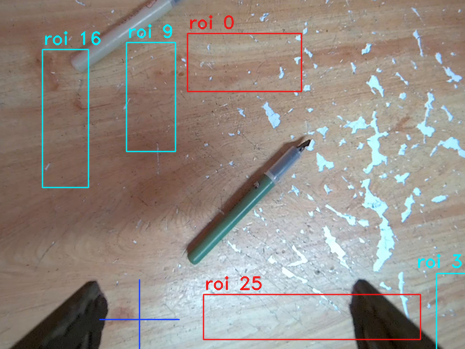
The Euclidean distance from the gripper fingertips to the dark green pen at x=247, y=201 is 3.7 in.
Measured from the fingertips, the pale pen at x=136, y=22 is 6.7 in away.
